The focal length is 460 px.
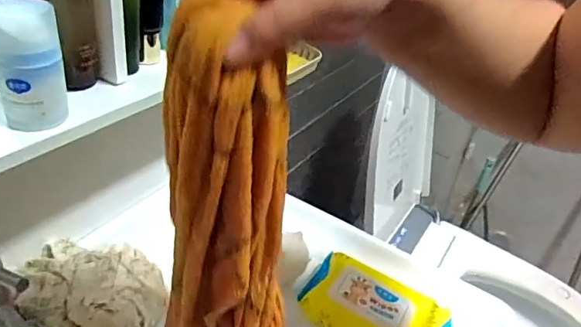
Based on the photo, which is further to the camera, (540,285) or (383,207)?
(383,207)

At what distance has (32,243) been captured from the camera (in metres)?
0.496

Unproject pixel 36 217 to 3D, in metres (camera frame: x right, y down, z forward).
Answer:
(-0.276, 0.059, 0.488)

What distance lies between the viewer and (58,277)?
470 mm

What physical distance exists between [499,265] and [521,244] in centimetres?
57.5

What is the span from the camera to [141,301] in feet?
1.709

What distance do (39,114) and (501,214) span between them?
5.551 ft

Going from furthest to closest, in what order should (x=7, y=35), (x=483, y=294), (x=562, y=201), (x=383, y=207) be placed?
(x=562, y=201) → (x=383, y=207) → (x=483, y=294) → (x=7, y=35)

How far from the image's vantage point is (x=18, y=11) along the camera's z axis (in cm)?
31.4

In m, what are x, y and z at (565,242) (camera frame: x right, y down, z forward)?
(0.841, 0.240, 1.486)

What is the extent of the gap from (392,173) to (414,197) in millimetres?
109

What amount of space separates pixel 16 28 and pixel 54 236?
0.282 meters

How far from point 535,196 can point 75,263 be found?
1626 millimetres

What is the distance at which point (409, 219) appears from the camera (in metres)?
1.268

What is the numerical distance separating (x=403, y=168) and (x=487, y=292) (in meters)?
0.361

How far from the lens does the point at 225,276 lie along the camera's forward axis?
12.25 inches

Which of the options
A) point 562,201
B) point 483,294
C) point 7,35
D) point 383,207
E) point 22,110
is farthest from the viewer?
point 562,201

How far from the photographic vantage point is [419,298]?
1.875ft

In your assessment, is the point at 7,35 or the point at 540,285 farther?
the point at 540,285

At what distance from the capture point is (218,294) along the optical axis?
1.055 ft

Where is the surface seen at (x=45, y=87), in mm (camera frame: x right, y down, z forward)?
(-185, -57, 335)

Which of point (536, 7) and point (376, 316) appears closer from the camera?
point (536, 7)

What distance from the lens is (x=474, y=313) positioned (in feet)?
3.599
